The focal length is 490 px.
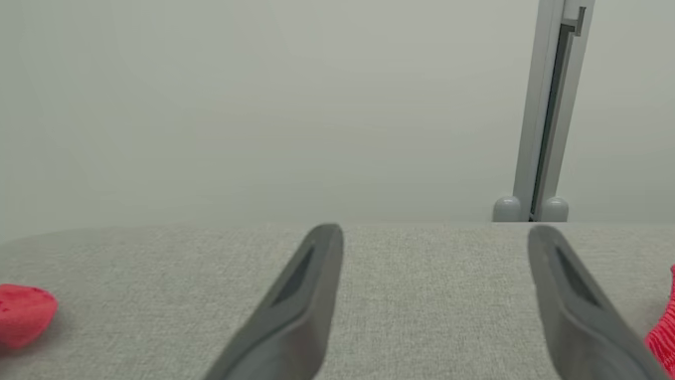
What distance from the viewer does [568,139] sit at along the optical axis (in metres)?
0.622

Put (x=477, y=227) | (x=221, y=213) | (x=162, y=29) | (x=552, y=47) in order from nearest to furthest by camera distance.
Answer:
(x=477, y=227) < (x=552, y=47) < (x=162, y=29) < (x=221, y=213)

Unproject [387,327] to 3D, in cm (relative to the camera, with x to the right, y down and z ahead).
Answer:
(2.7, 7.7, 27.1)

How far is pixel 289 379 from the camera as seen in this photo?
77mm

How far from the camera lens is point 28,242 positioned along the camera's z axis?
43.5 centimetres

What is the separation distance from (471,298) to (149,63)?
53.8 cm

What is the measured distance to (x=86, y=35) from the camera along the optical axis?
2.184 feet

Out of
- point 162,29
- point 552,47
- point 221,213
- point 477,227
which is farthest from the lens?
point 221,213

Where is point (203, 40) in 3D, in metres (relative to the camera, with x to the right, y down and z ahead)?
(-0.158, -0.181, 0.645)

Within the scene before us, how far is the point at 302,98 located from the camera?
25.83 inches

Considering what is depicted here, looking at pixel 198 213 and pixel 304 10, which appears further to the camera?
pixel 198 213

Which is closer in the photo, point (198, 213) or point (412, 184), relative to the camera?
point (412, 184)

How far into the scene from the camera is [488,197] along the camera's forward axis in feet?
2.214

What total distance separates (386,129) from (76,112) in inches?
15.82

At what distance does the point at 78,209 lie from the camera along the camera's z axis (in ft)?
2.578

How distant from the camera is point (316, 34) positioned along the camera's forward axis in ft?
2.022

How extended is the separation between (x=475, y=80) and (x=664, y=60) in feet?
0.803

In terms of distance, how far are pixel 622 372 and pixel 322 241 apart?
5.9cm

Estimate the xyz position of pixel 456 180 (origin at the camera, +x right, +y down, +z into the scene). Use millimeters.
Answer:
(166, -13, 671)

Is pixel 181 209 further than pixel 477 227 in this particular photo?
Yes

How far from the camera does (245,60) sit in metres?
0.647

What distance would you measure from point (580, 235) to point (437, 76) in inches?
12.72

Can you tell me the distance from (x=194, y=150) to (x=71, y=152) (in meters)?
0.167
